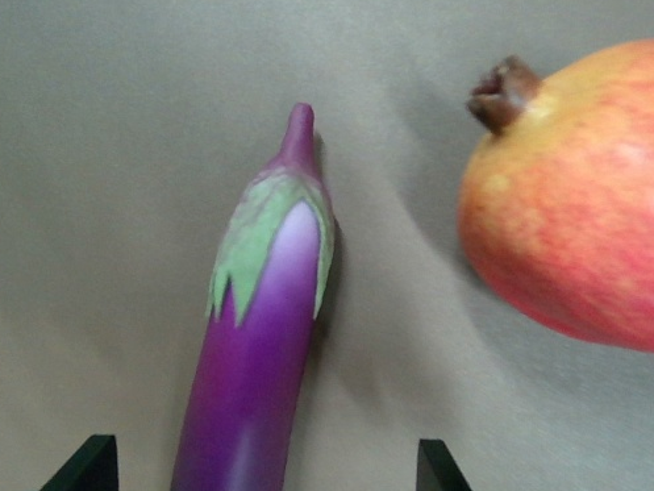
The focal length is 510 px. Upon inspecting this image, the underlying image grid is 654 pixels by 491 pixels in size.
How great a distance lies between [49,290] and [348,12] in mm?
160

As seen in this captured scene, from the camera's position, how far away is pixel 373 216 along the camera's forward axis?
18.5cm

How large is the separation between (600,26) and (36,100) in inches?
8.44

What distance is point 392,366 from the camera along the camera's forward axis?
0.180 metres

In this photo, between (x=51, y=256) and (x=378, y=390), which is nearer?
(x=378, y=390)

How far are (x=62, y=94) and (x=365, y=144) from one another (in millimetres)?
126

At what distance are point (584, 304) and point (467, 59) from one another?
0.340 ft

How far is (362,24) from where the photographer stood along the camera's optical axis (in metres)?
0.190

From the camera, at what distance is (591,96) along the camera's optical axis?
11.5 cm

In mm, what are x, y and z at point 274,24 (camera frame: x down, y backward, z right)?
(-83, -195, -20)

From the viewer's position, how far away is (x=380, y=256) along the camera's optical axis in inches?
7.21

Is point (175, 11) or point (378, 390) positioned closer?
point (378, 390)

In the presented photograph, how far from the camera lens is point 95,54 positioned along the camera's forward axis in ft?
0.674

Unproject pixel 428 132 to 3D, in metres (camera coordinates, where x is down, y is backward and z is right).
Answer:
(-0.040, -0.184, 0.035)

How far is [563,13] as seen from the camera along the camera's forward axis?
180 millimetres

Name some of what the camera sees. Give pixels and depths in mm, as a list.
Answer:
- eggplant (250, 388): 143 mm
- apple (599, 198): 107 mm

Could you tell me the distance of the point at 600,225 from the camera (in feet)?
0.350

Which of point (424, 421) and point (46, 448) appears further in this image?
point (46, 448)
